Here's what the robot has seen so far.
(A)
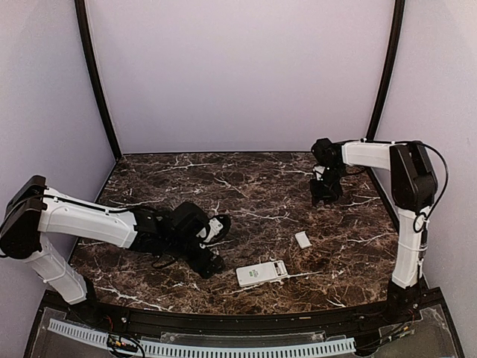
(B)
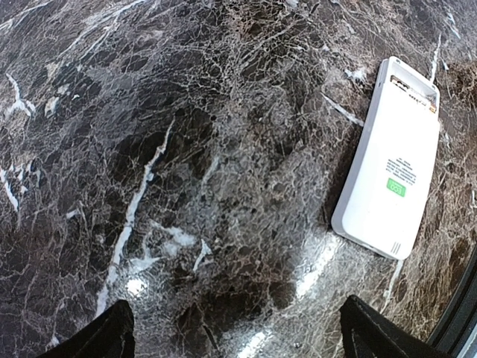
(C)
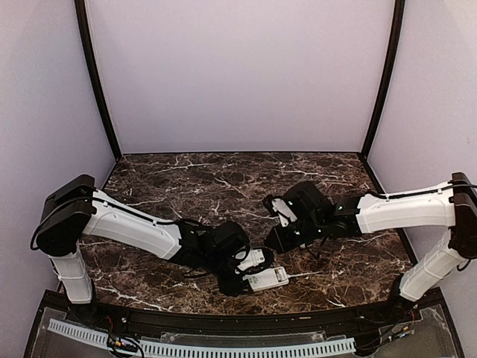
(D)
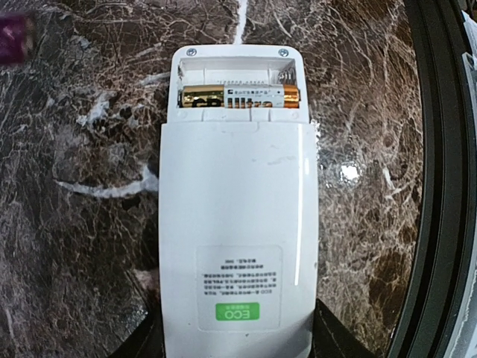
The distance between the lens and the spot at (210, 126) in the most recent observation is 82 mm.
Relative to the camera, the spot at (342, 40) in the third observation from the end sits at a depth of 163 mm.
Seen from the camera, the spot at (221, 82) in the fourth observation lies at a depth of 95 mm.
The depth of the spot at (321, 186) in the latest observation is 107 mm.
